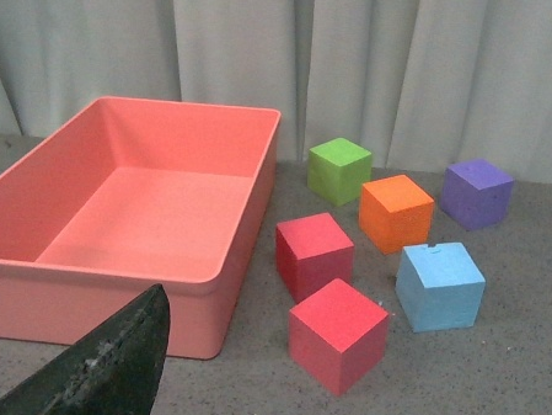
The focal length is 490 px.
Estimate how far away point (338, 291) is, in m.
0.42
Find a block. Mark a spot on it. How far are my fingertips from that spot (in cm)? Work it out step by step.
Where the fingertips would meet: pixel (374, 303), depth ~ 10.2 cm
Block: pixel (338, 329), depth ~ 38.9 cm
Ahead = object depth - fingertip depth = 38.9 - 10.2 = 28.7 cm
Right of the fingertips ~ 0.1 cm
Down from the fingertips ~ 7.3 cm
Distance = sqrt(ahead**2 + right**2 + down**2) = sqrt(28.7**2 + 0.1**2 + 7.3**2) = 29.6 cm
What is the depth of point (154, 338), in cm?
9.1
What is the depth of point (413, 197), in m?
0.56
